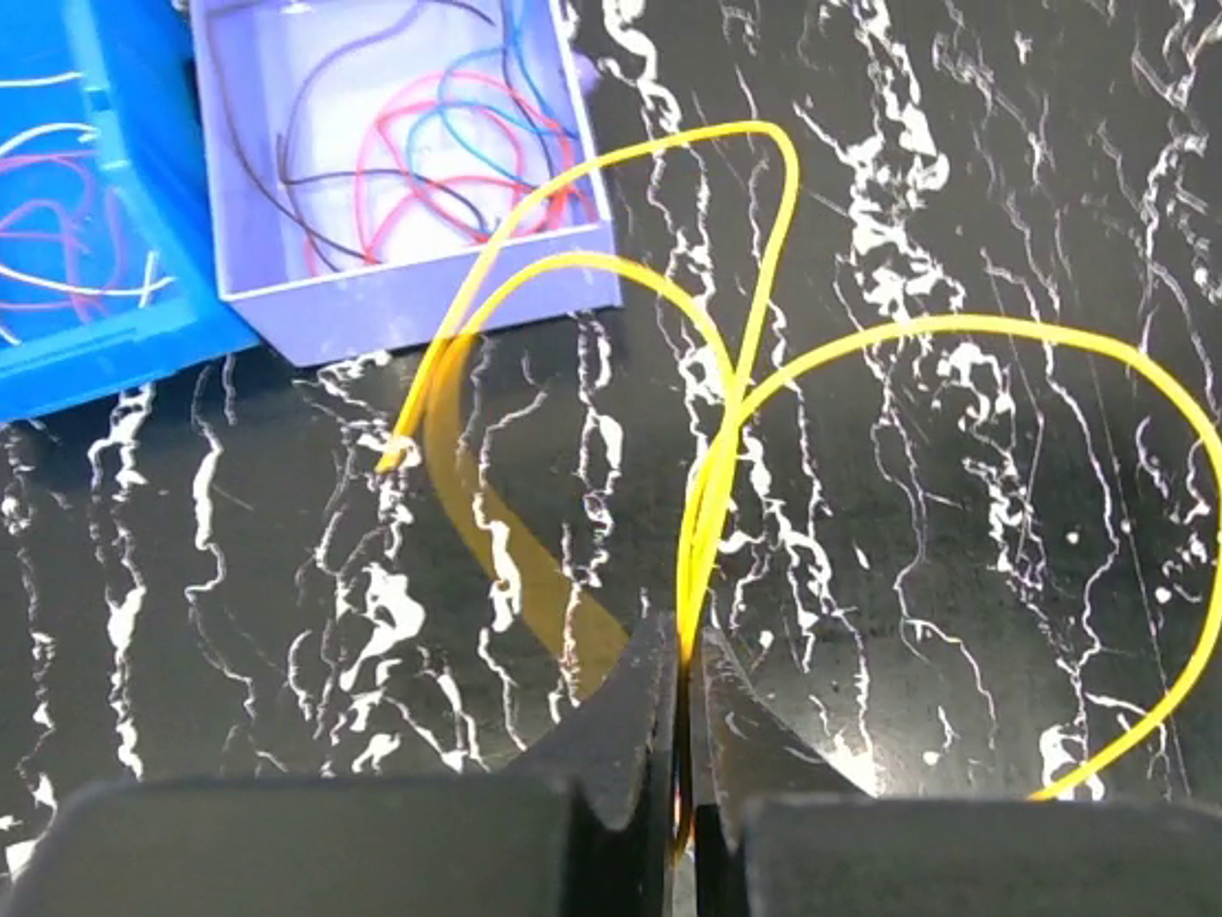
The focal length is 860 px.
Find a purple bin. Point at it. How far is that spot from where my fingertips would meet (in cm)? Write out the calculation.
Where the fingertips would meet: at (690, 647), depth ≈ 14.9 cm
Purple bin: at (343, 253), depth ≈ 43.5 cm
Forward = object depth - fingertip depth = 43.5 - 14.9 = 28.6 cm
Right of the fingertips ≈ -18.1 cm
Down from the fingertips ≈ -16.3 cm
Straight-line distance = sqrt(forward^2 + right^2 + down^2) = sqrt(28.6^2 + (-18.1)^2 + (-16.3)^2) = 37.6 cm
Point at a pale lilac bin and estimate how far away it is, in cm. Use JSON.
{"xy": [374, 306], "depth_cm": 38.6}
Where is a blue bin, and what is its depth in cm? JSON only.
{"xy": [67, 155], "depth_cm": 44.9}
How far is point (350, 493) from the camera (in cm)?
41.1
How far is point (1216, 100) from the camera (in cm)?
46.9
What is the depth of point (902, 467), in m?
0.416
